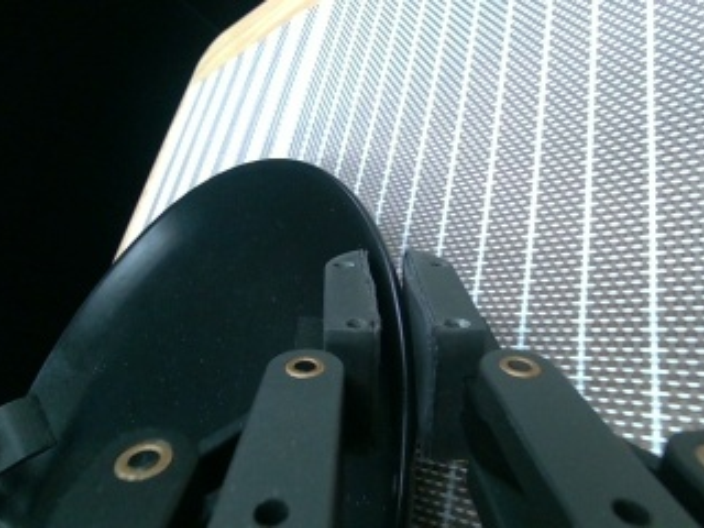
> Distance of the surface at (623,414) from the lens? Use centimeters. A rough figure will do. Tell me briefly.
The estimated depth of the surface at (623,414) from the camera is 9 cm.
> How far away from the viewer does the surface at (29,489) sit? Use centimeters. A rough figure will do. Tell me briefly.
The distance from the camera to the surface at (29,489) is 20 cm.
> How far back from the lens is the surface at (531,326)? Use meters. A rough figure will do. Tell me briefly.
Looking through the camera, the surface at (531,326) is about 0.11 m away.
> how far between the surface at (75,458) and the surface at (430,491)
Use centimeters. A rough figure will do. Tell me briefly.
distance from the surface at (75,458) to the surface at (430,491) is roughly 17 cm
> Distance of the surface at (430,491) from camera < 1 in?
no
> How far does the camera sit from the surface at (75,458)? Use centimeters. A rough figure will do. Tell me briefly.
In this image, the depth of the surface at (75,458) is roughly 20 cm.
